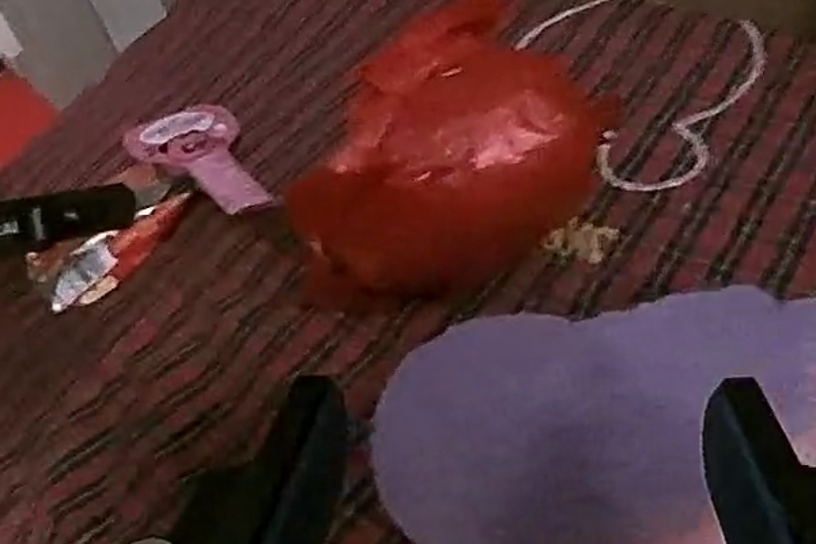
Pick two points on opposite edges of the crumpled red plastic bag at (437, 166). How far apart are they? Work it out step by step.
Actual size ~ 6.8 cm
Edge pixels: (355, 85), (526, 254)
Apparent size = sqrt((526 - 355)**2 + (254 - 85)**2) = 240 px
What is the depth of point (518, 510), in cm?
16.3
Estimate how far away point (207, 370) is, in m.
0.256
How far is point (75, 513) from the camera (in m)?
0.221
